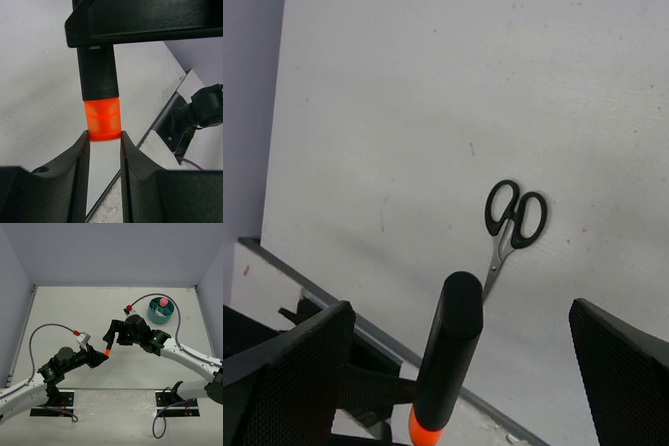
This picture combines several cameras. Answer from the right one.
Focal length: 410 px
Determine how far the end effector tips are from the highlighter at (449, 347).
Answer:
About 31 millimetres straight-line.
